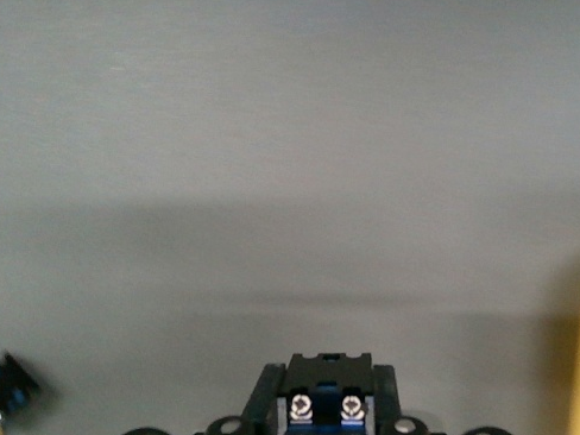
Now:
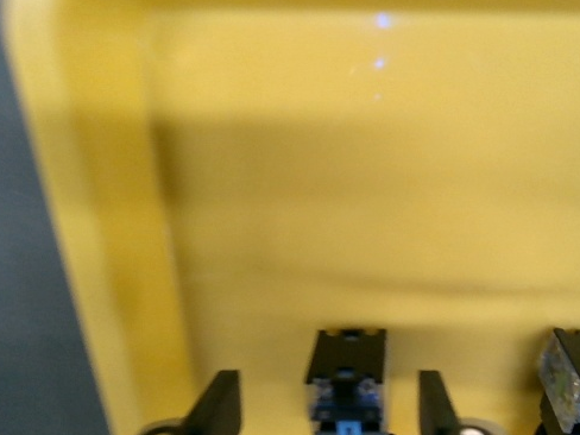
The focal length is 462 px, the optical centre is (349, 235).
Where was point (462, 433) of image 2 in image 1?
on the gripper
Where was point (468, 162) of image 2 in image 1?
out of view
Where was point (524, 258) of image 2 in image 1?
out of view
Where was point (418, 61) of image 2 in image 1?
out of view
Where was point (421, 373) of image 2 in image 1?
on the gripper
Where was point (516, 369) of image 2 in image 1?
out of view
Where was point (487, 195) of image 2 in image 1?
out of view
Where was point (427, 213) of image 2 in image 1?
out of view
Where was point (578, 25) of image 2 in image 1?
out of view
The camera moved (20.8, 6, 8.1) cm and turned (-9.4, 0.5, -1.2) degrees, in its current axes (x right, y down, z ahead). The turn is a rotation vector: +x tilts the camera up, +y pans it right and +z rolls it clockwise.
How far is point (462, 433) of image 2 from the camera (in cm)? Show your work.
Same point in image 1: it moves with the camera, so can't triangulate
Depth by eye ≈ 11.3 cm
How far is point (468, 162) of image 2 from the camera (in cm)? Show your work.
Same point in image 1: out of view, so can't triangulate
Depth by eye ≈ 16.9 cm
